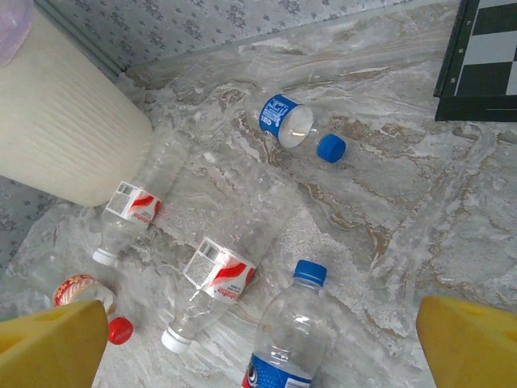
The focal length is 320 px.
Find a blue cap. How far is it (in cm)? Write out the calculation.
Pixel: (311, 271)
Edges: (295, 266), (325, 277)
Span in the image = sqrt((325 - 295)**2 + (277 - 266)**2) = 32 px
True span ~ 2.9 cm
Distance from the camera = focal length * true span / span in the image = 320 * 2.9 / 32 = 29.0 cm
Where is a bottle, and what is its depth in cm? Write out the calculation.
Pixel: (292, 337)
Edges: (261, 320), (329, 339)
Span in the image = sqrt((329 - 261)**2 + (339 - 320)**2) = 71 px
True span ~ 6.6 cm
Distance from the camera = focal length * true span / span in the image = 320 * 6.6 / 71 = 29.7 cm
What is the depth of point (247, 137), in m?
0.483
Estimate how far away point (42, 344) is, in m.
0.068
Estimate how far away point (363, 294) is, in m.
0.305
